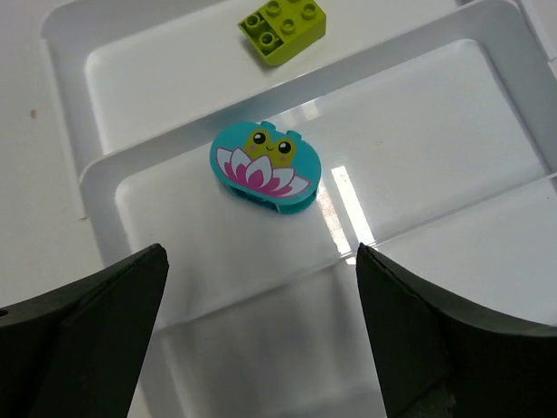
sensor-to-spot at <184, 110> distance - 0.241 m
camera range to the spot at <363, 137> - 0.226 m
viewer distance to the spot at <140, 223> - 0.231 m
